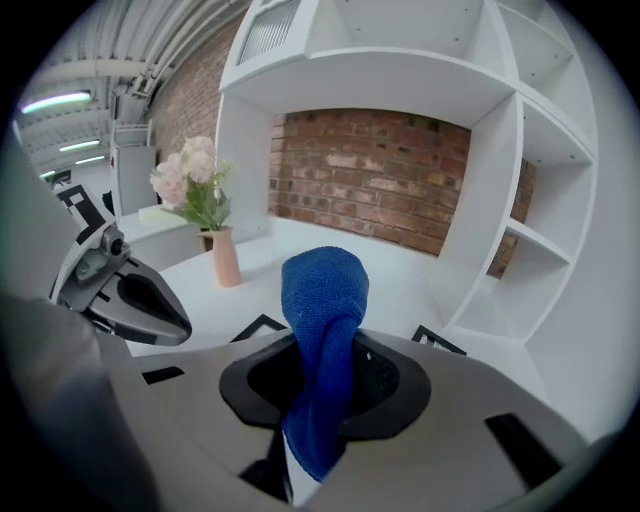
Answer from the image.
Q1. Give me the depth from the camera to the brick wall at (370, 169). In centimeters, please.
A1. approximately 48.6 centimeters

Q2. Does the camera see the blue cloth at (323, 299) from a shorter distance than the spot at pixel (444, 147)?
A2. yes

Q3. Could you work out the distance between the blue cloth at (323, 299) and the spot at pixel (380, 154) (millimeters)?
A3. approximately 554 millimeters

